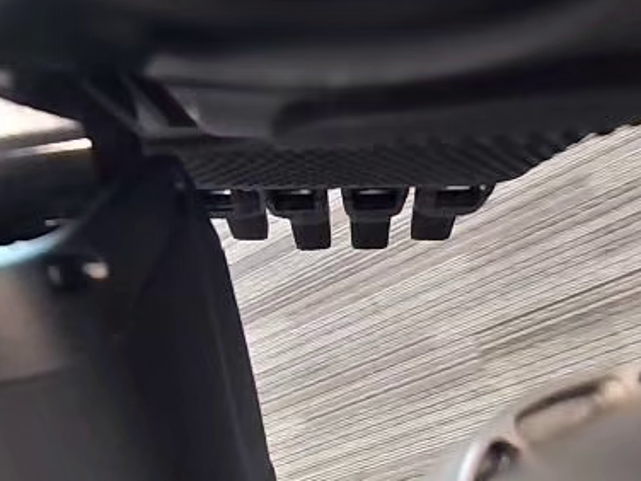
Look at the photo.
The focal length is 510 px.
Depth estimate for the point at (x=549, y=319), please. Measure in cm. No need to be exact.
59 cm.
Depth estimate for the point at (x=169, y=336), please. Measure in cm. No need to be exact.
5 cm.
Depth estimate for the point at (x=219, y=302), please. Measure in cm. No need to be exact.
6 cm.
Depth estimate for the point at (x=600, y=248), please. Measure in cm. No need to be exact.
60 cm.
Depth estimate for the point at (x=67, y=193), please. Measure in cm. No need to be exact.
5 cm.
Depth estimate for the point at (x=277, y=246), please. Measure in cm. No need to be exact.
77 cm.
Is distance camera to the point at (x=229, y=318) smaller than 4.8 cm?
No.
Please compute the straight-line distance between the point at (x=277, y=246) and the point at (x=229, y=318). Measure in cm. No need to be exact.
71 cm.
